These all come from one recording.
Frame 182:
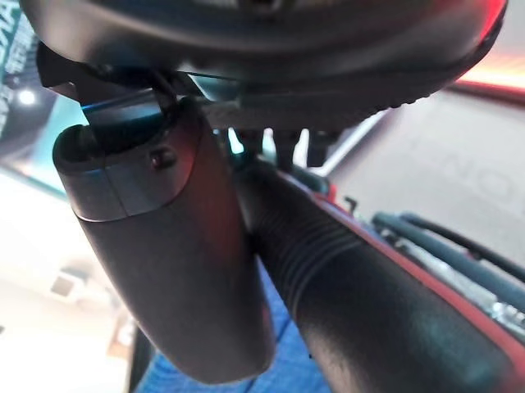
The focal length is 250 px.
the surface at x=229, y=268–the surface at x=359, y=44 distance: 61 mm
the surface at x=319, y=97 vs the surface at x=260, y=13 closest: the surface at x=260, y=13
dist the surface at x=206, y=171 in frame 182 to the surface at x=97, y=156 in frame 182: 29 mm
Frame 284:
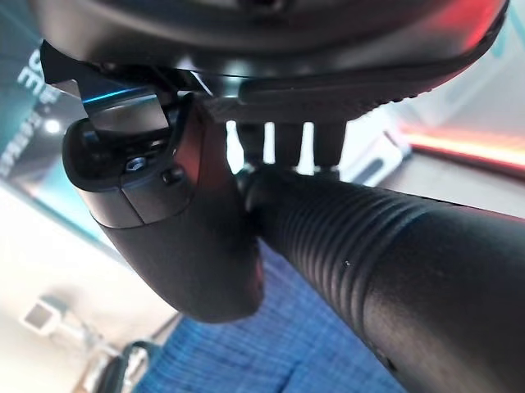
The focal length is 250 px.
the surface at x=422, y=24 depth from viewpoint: 46 mm
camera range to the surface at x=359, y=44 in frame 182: 50 mm
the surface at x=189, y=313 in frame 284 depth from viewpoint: 78 mm
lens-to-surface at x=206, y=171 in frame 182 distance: 62 mm
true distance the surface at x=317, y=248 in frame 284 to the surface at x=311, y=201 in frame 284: 16 mm
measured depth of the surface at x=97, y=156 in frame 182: 64 mm
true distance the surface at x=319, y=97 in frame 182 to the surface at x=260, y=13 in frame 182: 28 mm
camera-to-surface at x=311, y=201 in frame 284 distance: 74 mm
